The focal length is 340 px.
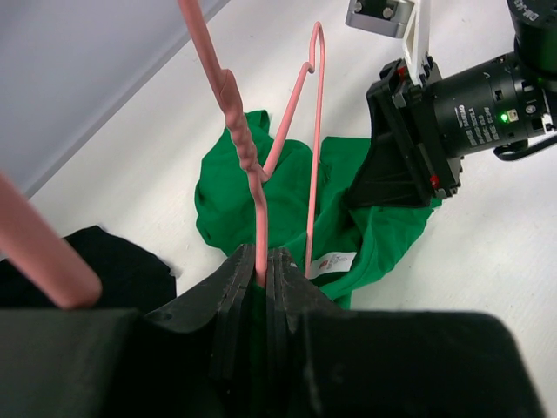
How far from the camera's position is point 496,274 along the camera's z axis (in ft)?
1.25

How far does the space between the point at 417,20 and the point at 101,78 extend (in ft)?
1.69

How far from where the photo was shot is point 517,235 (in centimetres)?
38.9

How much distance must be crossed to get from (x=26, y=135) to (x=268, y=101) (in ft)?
1.24

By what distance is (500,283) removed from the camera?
37.8 centimetres

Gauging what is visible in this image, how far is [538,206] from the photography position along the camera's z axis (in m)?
0.39

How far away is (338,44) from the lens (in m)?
0.52

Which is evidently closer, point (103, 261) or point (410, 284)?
point (410, 284)

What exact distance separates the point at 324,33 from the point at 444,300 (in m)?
0.43

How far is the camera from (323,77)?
0.50 meters

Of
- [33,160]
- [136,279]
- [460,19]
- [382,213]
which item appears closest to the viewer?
[382,213]

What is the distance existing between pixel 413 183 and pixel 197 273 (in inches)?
11.93

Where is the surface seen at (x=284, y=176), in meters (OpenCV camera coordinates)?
(0.011, -0.046, 0.413)

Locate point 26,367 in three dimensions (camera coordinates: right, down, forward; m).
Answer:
(-0.022, 0.014, 0.030)

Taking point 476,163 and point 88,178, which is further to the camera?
point 88,178

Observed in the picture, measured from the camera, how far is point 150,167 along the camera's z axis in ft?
1.70

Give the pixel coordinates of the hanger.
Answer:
(314, 158)

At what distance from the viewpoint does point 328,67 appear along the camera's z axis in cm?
51.2
